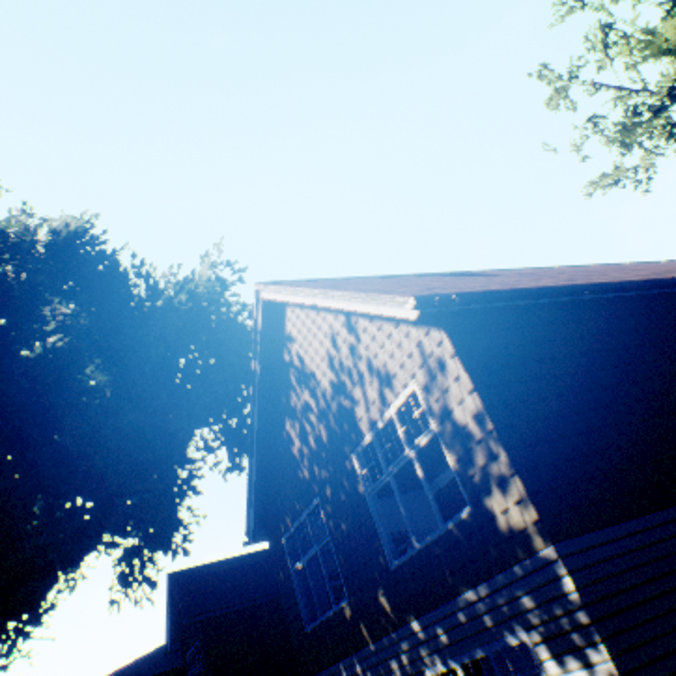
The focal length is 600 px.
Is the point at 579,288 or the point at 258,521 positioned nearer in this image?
the point at 579,288

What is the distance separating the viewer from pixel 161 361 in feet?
100

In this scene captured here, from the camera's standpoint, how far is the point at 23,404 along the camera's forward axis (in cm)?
2629

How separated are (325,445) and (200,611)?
14.8m

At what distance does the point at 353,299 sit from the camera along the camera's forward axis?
34.0ft

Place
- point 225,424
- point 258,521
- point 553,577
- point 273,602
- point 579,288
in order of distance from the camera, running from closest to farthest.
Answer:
1. point 553,577
2. point 579,288
3. point 258,521
4. point 273,602
5. point 225,424

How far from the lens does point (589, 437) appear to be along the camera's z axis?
29.0 feet

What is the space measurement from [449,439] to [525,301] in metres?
2.54

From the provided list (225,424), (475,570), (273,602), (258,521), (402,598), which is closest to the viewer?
(475,570)

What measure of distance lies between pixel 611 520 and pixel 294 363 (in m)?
7.77

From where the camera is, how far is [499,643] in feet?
28.8

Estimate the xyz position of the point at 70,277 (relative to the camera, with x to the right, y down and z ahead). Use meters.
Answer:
(-13.36, -3.08, 29.04)

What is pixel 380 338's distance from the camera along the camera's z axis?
1070cm

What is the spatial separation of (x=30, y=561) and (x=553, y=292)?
28913 millimetres

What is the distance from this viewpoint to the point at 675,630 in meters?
7.65

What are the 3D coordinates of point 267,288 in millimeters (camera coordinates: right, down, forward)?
(-1676, -1224, 14087)

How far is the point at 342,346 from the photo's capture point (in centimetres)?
1202

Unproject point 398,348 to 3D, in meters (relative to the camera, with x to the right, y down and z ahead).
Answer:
(0.99, 0.11, 10.20)

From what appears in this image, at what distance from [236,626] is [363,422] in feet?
55.2

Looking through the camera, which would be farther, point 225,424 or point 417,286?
point 225,424

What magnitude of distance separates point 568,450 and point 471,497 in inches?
58.0

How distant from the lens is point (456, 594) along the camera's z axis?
9.55 meters

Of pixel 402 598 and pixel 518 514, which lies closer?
pixel 518 514
